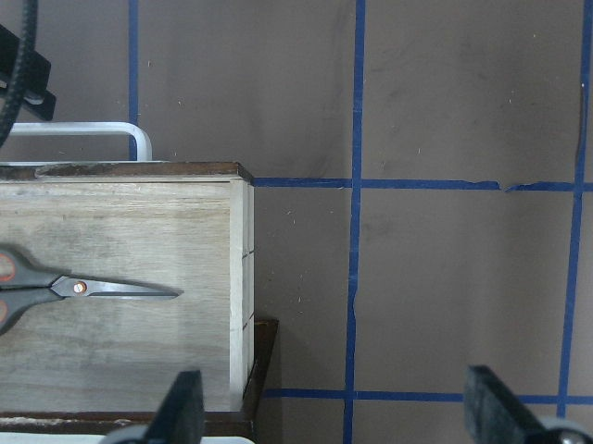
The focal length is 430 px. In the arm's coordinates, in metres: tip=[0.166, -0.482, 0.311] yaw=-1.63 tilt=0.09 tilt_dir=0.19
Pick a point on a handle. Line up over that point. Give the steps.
Handle: at (15, 301)
Spot straight below the gripper: (318, 270)
Offset right in the picture ≈ -0.250 m
Offset up in the picture ≈ -0.004 m
Picture right, in the arm's axes = (cos(yaw), sin(yaw)) = (cos(-1.63), sin(-1.63)) = (-0.059, -0.998)
Picture up, in the arm's axes = (-sin(yaw), cos(yaw)) = (0.998, -0.059)
Move = offset right · picture right + offset up · picture up = -0.250 · (-0.059, -0.998) + (-0.004) · (0.998, -0.059) = (0.011, 0.250) m
Target = tip + move = (0.166, -0.482) + (0.011, 0.250) = (0.177, -0.232) m
Distance to move = √(0.011² + 0.250²) = 0.250 m
Lined up to begin with (within 0.02 m)? 0.250 ≥ 0.02, so no
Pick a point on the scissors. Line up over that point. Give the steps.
Scissors: at (28, 286)
Spot straight below the gripper: (318, 270)
Offset right in the picture ≈ -0.241 m
Offset up in the picture ≈ 0.008 m (measured parallel to the ground, though from here the point appears below the landing spot)
Picture right, in the arm's axes = (cos(yaw), sin(yaw)) = (cos(-1.63), sin(-1.63)) = (-0.059, -0.998)
Picture up, in the arm's axes = (-sin(yaw), cos(yaw)) = (0.998, -0.059)
Move = offset right · picture right + offset up · picture up = -0.241 · (-0.059, -0.998) + 0.008 · (0.998, -0.059) = (0.022, 0.240) m
Target = tip + move = (0.166, -0.482) + (0.022, 0.240) = (0.188, -0.242) m
Distance to move = √(0.022² + 0.240²) = 0.241 m
Lined up to begin with (within 0.02 m)? 0.241 ≥ 0.02, so no
